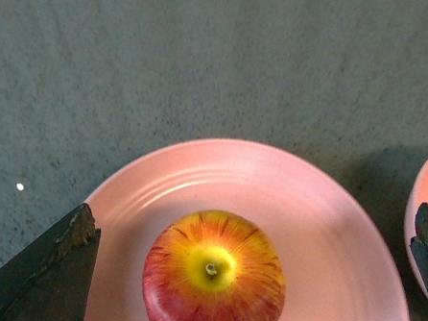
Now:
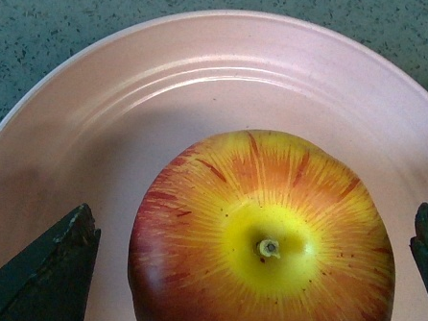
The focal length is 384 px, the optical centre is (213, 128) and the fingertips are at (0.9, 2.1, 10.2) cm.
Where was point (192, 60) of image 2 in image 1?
[179, 172]
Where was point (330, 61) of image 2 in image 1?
[267, 163]
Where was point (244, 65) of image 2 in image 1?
[212, 172]
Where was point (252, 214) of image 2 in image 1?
[201, 252]
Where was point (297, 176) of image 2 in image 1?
[222, 230]
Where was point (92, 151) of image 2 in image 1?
[120, 236]
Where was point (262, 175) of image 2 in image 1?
[205, 232]
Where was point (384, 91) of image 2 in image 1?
[301, 178]
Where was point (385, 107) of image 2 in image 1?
[304, 188]
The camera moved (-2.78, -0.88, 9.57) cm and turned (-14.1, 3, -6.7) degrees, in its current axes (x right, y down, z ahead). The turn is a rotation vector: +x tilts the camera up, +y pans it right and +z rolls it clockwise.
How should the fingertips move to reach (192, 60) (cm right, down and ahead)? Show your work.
Match in image 1: (179, 172)
Lens distortion: small
Without the rotation = (179, 172) rotated by (14.1, -3, 6.7) degrees = (159, 72)
Shift in x = 159 - 192 = -33 px
Pixels from centre = 159 - 213 = -54 px
Depth = (focal length * move right - pixels from centre * move ahead) / shift = (384 * (-2.78) - (-54) * 9.57) / (-33) = (-1067.52 - (-516.78)) / (-33) = -550.74 / (-33) = 16.7 cm
Right of the camera = (x - centre x) * depth / focal length = (192 - 213) * 16.7 / 384 = -0.9 cm
Down from the camera = (y - centre y) * depth / focal length = (60 - 128) * 16.7 / 384 = -3.0 cm
Offset = (right, down, depth) - fingertips = (-0.9, -3.0, 16.7) - (0.9, 2.1, 10.2) = (-1.8, -5.1, 6.5) cm
If I closed now, would that point be between the fingertips? no
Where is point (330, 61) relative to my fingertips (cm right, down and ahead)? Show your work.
Match in image 1: (267, 163)
Lens distortion: small
Without the rotation = (267, 163) rotated by (14.1, -3, 6.7) degrees = (248, 73)
Shift in x = 248 - 330 = -82 px
Pixels from centre = 248 - 213 = 35 px
Depth = (focal length * move right - pixels from centre * move ahead) / shift = (384 * (-2.78) - 35 * 9.57) / (-82) = (-1067.52 - 334.95) / (-82) = -1402.47 / (-82) = 17.1 cm
Right of the camera = (x - centre x) * depth / focal length = (330 - 213) * 17.1 / 384 = 5.2 cm
Down from the camera = (y - centre y) * depth / focal length = (61 - 128) * 17.1 / 384 = -3.0 cm
Offset = (right, down, depth) - fingertips = (5.2, -3.0, 17.1) - (0.9, 2.1, 10.2) = (4.3, -5.1, 6.9) cm
If I closed now, would that point be between the fingertips? no
